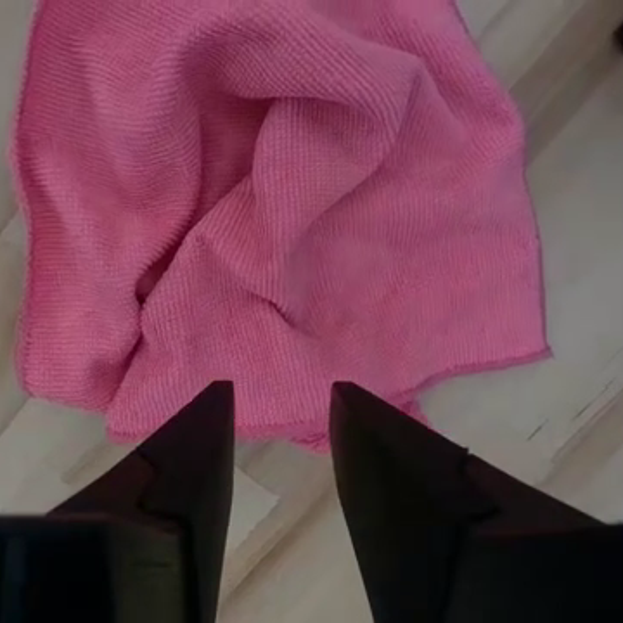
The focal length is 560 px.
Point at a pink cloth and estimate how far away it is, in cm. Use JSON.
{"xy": [265, 149], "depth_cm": 18.9}
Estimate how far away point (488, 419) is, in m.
0.255
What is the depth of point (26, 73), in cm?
18.9
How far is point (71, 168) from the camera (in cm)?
19.7
